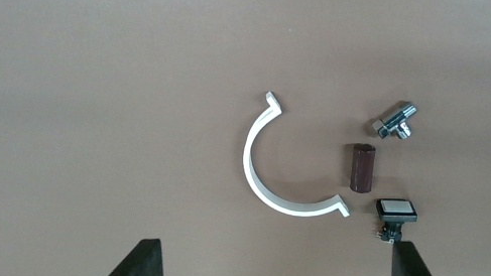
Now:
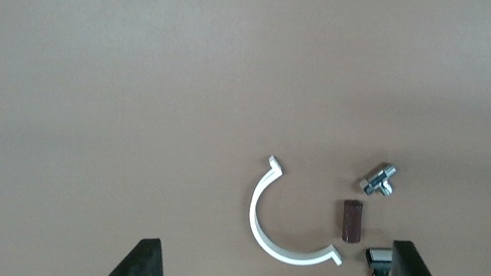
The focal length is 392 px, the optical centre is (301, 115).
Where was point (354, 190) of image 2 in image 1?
[366, 133]
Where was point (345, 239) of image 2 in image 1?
[353, 188]
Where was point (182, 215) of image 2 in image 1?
[166, 160]
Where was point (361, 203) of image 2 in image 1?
[373, 148]
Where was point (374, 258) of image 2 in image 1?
[386, 210]
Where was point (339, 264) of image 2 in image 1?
[346, 216]
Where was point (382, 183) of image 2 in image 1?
[399, 125]
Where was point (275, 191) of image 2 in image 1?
[273, 133]
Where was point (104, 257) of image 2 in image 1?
[78, 207]
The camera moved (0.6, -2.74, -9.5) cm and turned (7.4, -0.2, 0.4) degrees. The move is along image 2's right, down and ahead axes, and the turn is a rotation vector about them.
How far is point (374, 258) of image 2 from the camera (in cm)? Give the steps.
In image 1: (386, 210)
Lens distortion: small
Without the rotation = (386, 210) rotated by (-7.4, 0.2, -0.4) degrees = (392, 265)
Parallax in x = 392 - 374 = 18 px
Pixels from centre = 392 - 301 = 91 px
Depth = (focal length * move right - pixels from centre * move ahead) / parallax = (392 * 0.6 - 91 * (-9.5)) / 18 = (235.2 - (-864.5)) / 18 = 1099.7 / 18 = 61.1 cm
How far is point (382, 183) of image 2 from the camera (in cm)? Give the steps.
In image 1: (399, 125)
Lens distortion: small
Without the rotation = (399, 125) rotated by (-7.4, 0.2, -0.4) degrees = (402, 175)
Parallax in x = 402 - 382 = 20 px
Pixels from centre = 402 - 301 = 101 px
Depth = (focal length * move right - pixels from centre * move ahead) / parallax = (392 * 0.6 - 101 * (-9.5)) / 20 = (235.2 - (-959.5)) / 20 = 1194.7 / 20 = 59.7 cm
